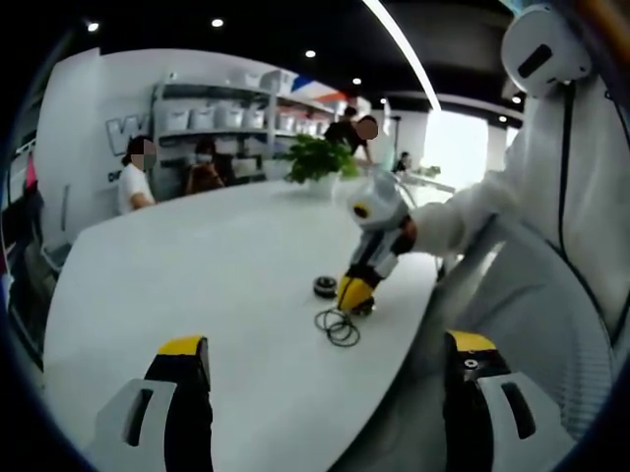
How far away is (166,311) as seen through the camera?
0.821 feet

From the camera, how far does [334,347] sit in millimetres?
237

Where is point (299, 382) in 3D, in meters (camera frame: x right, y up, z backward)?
(-0.024, -0.152, -0.189)

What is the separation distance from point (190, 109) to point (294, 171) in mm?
1620

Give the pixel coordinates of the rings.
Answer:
(338, 326)

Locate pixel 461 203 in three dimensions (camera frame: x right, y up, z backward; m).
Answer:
(0.244, 0.068, -0.305)

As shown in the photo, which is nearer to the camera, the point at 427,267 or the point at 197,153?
the point at 427,267

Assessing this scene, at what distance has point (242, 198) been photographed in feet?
3.021

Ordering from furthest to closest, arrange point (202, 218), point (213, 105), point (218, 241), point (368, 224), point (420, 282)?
point (213, 105) → point (202, 218) → point (218, 241) → point (420, 282) → point (368, 224)

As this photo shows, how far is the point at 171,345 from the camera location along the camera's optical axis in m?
0.077

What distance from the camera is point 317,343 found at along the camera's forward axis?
9.52 inches

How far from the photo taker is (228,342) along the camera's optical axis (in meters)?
0.226

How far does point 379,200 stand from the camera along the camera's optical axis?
0.860ft

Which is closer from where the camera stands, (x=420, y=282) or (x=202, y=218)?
(x=420, y=282)

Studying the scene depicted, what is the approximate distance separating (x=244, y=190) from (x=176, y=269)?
835 millimetres

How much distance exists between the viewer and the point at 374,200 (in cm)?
26.3

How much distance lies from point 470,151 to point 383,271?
515.3 centimetres

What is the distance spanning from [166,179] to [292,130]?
1817 millimetres
